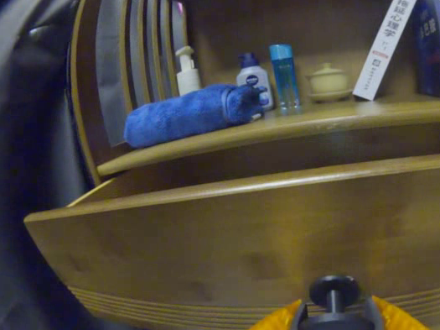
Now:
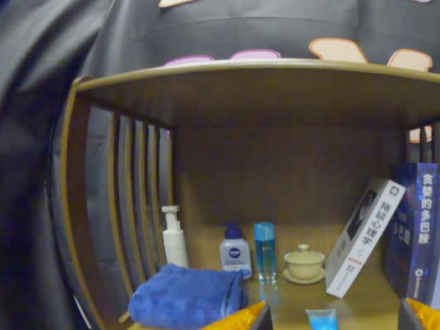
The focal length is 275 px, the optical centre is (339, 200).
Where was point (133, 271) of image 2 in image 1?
[139, 105]
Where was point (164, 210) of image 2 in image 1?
[178, 53]
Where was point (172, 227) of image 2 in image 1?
[186, 67]
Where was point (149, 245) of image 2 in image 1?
[161, 84]
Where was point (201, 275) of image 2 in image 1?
[209, 90]
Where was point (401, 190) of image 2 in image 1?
out of view
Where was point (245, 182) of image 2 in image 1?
[261, 26]
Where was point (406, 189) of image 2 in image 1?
out of view
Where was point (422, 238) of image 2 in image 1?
out of view
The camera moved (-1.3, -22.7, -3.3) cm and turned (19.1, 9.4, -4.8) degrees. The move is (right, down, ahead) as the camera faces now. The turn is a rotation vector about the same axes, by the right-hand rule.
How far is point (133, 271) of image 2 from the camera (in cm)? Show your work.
Match in image 1: (139, 105)
Lens distortion: too large to triangulate
Estimated depth ≈ 32.8 cm
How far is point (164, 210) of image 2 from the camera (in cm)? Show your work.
Match in image 1: (178, 53)
Lens distortion: too large to triangulate
Estimated depth ≈ 44.8 cm
